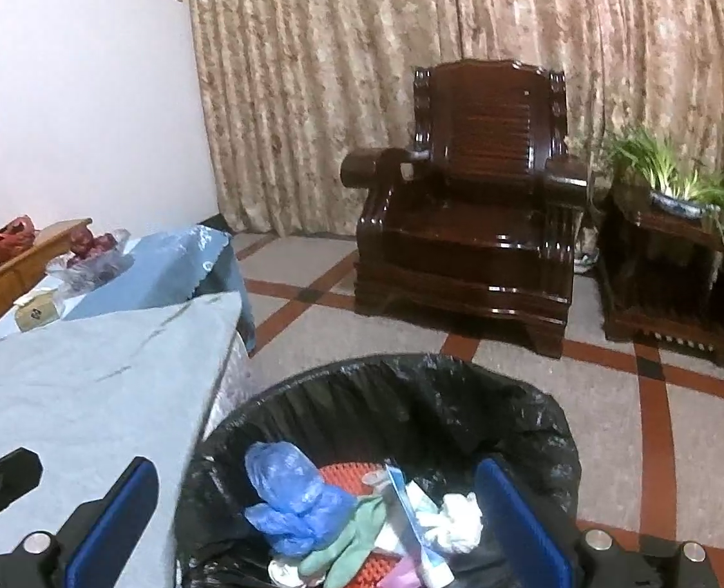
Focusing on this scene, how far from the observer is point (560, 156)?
57.20 inches

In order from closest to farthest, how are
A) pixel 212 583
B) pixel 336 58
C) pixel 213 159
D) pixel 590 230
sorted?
pixel 212 583 → pixel 590 230 → pixel 336 58 → pixel 213 159

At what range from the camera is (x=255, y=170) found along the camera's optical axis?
8.186ft

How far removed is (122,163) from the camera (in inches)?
76.25

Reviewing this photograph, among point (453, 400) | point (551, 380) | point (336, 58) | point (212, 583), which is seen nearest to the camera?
point (212, 583)

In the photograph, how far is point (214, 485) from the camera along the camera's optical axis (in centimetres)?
30.5

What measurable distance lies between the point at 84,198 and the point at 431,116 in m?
1.839

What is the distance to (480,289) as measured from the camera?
1272mm

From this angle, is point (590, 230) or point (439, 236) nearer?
point (439, 236)

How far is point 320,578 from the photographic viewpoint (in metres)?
0.307

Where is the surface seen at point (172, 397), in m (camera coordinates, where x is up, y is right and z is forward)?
(-0.127, -0.239, 0.447)

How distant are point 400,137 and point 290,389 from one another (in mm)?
1887

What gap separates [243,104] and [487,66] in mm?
1541

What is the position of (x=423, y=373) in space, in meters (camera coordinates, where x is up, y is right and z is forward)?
(-0.086, 0.069, 0.429)

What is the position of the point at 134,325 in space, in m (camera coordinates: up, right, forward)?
(-0.048, -0.405, 0.626)

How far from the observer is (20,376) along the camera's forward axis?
1.693ft

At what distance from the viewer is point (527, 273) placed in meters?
1.185

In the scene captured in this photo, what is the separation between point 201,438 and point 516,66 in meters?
1.826

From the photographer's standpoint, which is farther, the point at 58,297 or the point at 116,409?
the point at 58,297

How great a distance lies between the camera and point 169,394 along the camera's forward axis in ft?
1.487

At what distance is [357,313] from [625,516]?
3.925 feet

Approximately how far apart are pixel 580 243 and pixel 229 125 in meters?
2.227

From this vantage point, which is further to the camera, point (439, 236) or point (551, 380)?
point (439, 236)
